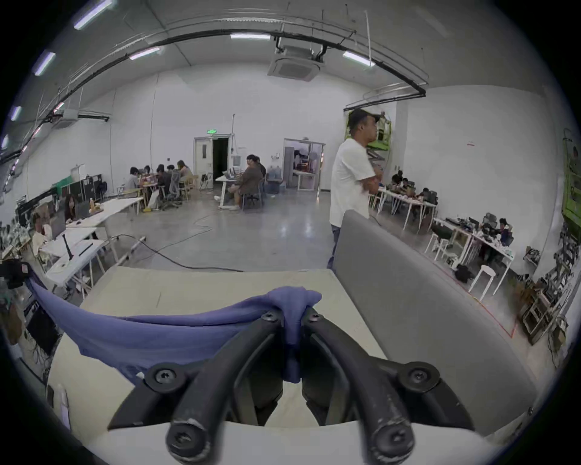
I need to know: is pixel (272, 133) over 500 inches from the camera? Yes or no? no
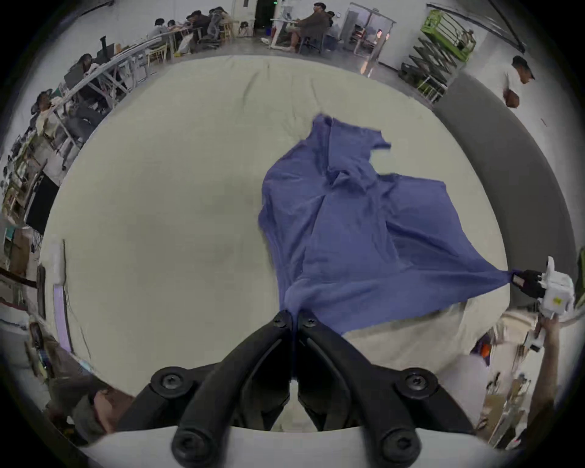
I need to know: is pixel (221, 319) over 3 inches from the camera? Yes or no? yes
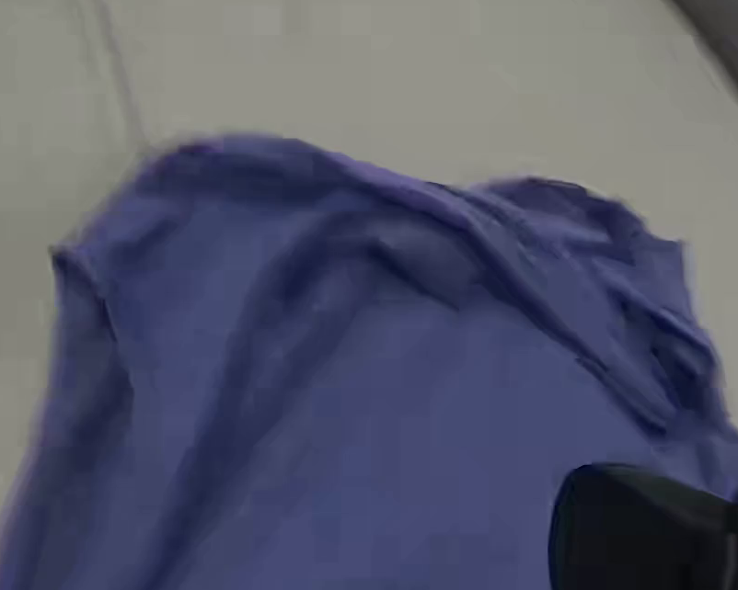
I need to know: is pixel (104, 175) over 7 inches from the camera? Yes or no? yes
